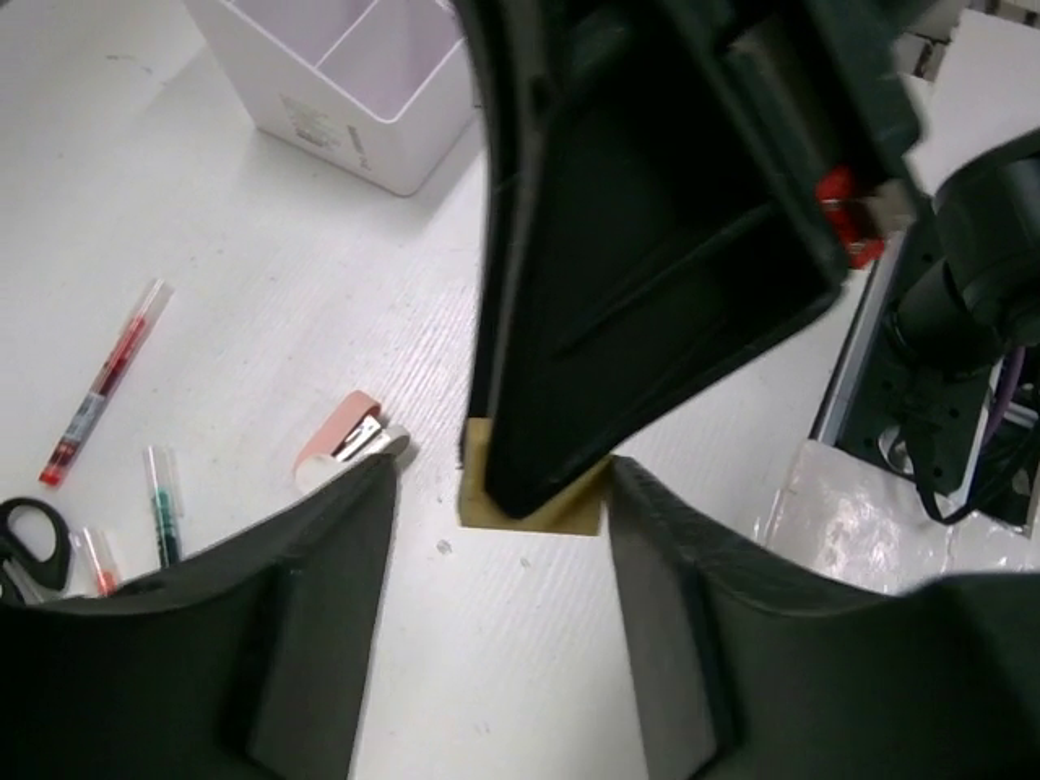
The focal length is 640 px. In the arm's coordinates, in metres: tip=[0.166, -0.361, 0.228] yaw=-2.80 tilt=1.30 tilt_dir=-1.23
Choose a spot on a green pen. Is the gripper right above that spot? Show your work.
Green pen: at (164, 494)
Going straight down, the gripper lands at: (499, 468)
Gap right in the image ≈ -0.207 m
Gap up in the image ≈ 0.051 m, after correcting for the viewing angle (in raw pixels, the point is below the landing spot)
Image right, in the arm's axes = (cos(yaw), sin(yaw)) = (cos(-2.80), sin(-2.80)) = (-0.942, -0.335)
Image up, in the arm's axes = (-sin(yaw), cos(yaw)) = (0.335, -0.942)
Move = gap right * image right + gap up * image up = -0.207 * (-0.942, -0.335) + 0.051 * (0.335, -0.942) = (0.212, 0.021) m
Goal = tip + move = (0.166, -0.361) + (0.212, 0.021) = (0.378, -0.340) m
Distance to move = sqrt(0.212^2 + 0.021^2) = 0.213 m
Lined up (within 0.02 m)? 0.213 >= 0.02, so no
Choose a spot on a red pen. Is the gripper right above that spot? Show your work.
Red pen: at (138, 325)
Going straight down, the gripper lands at: (499, 468)
Gap right in the image ≈ -0.245 m
Gap up in the image ≈ 0.161 m
Image right, in the arm's axes = (cos(yaw), sin(yaw)) = (cos(-2.80), sin(-2.80)) = (-0.942, -0.335)
Image up, in the arm's axes = (-sin(yaw), cos(yaw)) = (0.335, -0.942)
Move = gap right * image right + gap up * image up = -0.245 * (-0.942, -0.335) + 0.161 * (0.335, -0.942) = (0.285, -0.070) m
Goal = tip + move = (0.166, -0.361) + (0.285, -0.070) = (0.451, -0.431) m
Distance to move = sqrt(0.285^2 + (-0.070)^2) = 0.293 m
Lined up (within 0.02 m)? 0.293 >= 0.02, so no
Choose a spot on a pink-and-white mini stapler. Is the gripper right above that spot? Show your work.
Pink-and-white mini stapler: at (355, 431)
Going straight down, the gripper lands at: (499, 468)
Gap right in the image ≈ -0.094 m
Gap up in the image ≈ 0.081 m
Image right, in the arm's axes = (cos(yaw), sin(yaw)) = (cos(-2.80), sin(-2.80)) = (-0.942, -0.335)
Image up, in the arm's axes = (-sin(yaw), cos(yaw)) = (0.335, -0.942)
Move = gap right * image right + gap up * image up = -0.094 * (-0.942, -0.335) + 0.081 * (0.335, -0.942) = (0.116, -0.045) m
Goal = tip + move = (0.166, -0.361) + (0.116, -0.045) = (0.282, -0.406) m
Distance to move = sqrt(0.116^2 + (-0.045)^2) = 0.124 m
Lined up (within 0.02 m)? 0.124 >= 0.02, so no
